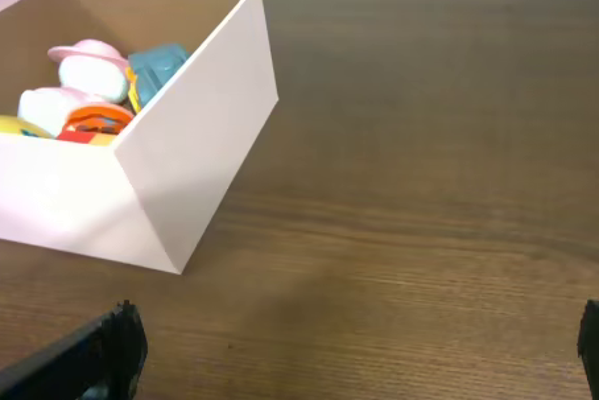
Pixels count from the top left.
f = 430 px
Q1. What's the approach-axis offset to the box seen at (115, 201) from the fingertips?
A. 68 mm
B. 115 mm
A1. B. 115 mm

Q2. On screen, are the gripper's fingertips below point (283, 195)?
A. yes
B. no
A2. A. yes

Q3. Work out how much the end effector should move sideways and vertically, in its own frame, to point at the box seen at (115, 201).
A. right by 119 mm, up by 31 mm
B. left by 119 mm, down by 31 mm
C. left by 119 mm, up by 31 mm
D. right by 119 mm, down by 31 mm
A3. B. left by 119 mm, down by 31 mm

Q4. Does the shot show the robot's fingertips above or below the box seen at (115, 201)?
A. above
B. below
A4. B. below

